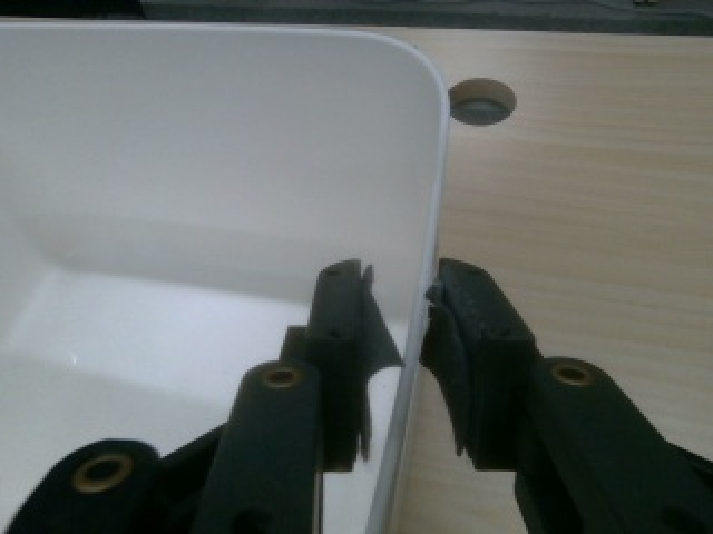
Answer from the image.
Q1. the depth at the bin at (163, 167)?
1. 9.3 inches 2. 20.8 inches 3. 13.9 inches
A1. 1. 9.3 inches

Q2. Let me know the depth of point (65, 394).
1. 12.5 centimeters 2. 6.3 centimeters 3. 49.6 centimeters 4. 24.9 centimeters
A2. 4. 24.9 centimeters

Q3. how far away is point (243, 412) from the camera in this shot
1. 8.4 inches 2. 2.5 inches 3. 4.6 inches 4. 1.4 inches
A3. 2. 2.5 inches

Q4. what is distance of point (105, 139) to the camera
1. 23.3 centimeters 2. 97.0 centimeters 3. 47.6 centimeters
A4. 1. 23.3 centimeters

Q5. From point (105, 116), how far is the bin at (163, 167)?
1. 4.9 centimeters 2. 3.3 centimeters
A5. 2. 3.3 centimeters

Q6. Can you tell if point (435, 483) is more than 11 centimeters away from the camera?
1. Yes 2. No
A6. 1. Yes

